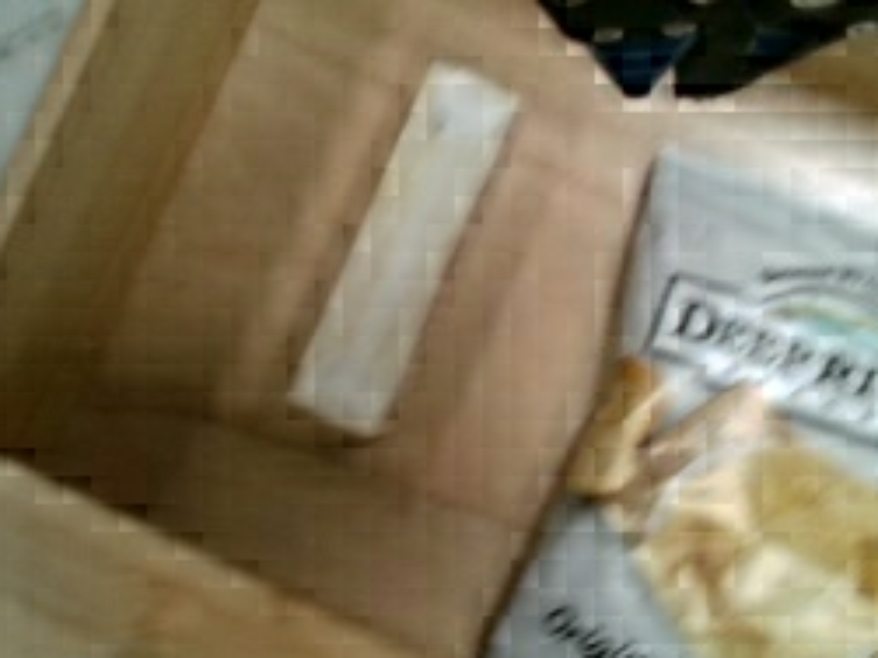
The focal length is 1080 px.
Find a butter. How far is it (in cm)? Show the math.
Pixel: (404, 246)
Endpoints: (329, 424), (479, 73)
Size in pixels = √((479 - 329)² + (424 - 73)²) = 382 px
Physical size ≈ 11.8 cm
Distance = focal length · physical size / size in pixels = 1080 · 11.8 / 382 = 33.4 cm
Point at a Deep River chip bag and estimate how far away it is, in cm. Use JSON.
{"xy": [799, 470], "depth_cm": 30.9}
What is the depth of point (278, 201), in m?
0.371
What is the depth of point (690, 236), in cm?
33.2
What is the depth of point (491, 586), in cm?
35.3
